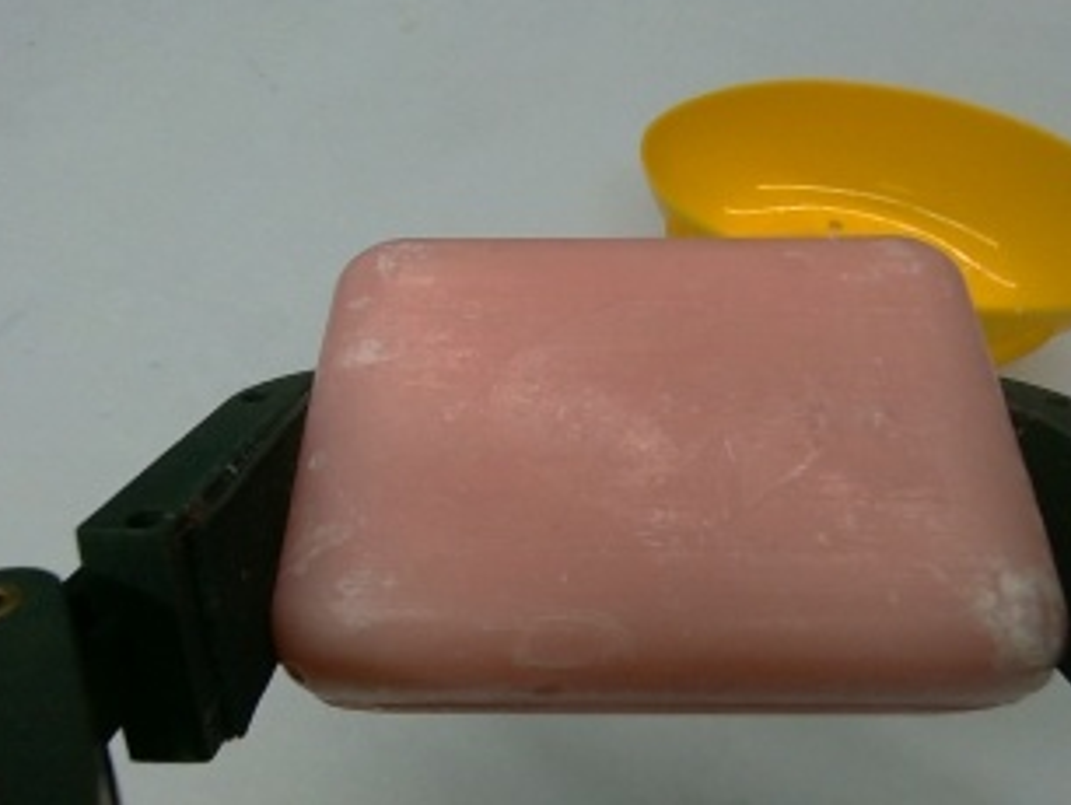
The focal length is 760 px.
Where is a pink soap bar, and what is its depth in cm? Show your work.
Position in the image: (666, 498)
Edge pixels: (299, 474), (1023, 474)
Size in pixels = 1023 − 299 = 724 px
Real size ≈ 7.2 cm
Distance = focal length × real size / size in pixels = 760 × 7.2 / 724 = 7.6 cm
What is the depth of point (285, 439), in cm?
8.2
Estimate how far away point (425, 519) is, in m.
0.072
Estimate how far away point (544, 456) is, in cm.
7.5
